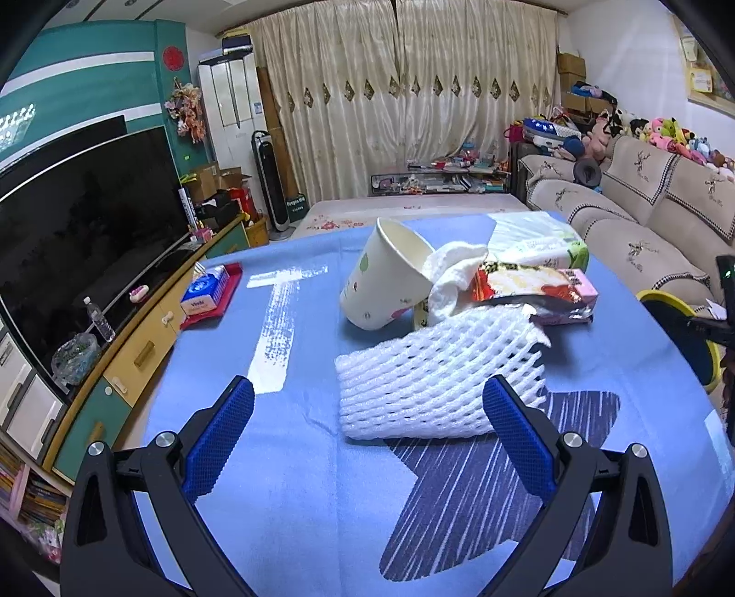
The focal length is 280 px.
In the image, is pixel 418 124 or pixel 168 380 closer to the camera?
pixel 168 380

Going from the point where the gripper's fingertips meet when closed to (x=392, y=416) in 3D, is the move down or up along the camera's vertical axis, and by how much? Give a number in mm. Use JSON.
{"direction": "down", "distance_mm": 41}

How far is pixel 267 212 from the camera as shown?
231.8 cm

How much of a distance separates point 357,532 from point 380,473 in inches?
1.85

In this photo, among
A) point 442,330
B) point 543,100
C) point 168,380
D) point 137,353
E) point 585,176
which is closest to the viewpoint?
point 442,330

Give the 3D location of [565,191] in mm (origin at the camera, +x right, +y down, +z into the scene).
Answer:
(1256, -701, 1341)

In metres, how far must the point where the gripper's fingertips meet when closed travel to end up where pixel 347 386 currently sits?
0.069

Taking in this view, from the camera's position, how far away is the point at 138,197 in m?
1.227

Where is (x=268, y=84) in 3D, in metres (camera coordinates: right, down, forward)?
(-0.940, -2.123, 2.018)

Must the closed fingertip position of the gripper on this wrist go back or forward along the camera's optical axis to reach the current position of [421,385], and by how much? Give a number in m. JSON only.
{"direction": "forward", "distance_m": 0.048}

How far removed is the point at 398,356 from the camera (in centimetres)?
18.9

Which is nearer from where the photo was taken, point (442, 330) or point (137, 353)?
point (442, 330)

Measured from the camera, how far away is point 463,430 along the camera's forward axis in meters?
0.170

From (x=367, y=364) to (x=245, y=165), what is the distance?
2.500 meters

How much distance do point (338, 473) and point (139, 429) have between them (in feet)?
4.615

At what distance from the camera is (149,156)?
123.3 cm

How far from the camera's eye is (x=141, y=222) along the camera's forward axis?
128.3 centimetres

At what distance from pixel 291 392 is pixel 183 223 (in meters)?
1.950

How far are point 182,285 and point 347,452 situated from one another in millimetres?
1592

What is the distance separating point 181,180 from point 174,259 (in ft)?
2.229

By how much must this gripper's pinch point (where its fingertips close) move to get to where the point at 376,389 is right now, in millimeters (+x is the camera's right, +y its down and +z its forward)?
(8, 24, 55)

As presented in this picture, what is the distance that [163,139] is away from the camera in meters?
1.301

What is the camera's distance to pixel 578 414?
168 millimetres

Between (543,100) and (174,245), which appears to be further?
(543,100)

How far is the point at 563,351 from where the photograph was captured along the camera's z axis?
0.723 feet

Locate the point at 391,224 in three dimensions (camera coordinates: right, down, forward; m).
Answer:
(0.023, -0.070, 0.246)

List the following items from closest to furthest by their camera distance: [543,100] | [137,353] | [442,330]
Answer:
[442,330], [137,353], [543,100]
